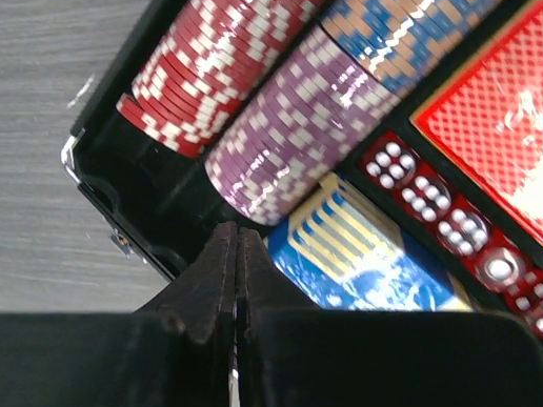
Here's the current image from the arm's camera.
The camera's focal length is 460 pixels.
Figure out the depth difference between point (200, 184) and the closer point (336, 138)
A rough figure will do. 49 mm.
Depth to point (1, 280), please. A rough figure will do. 285 mm.
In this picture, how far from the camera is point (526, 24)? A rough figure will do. 144 mm.
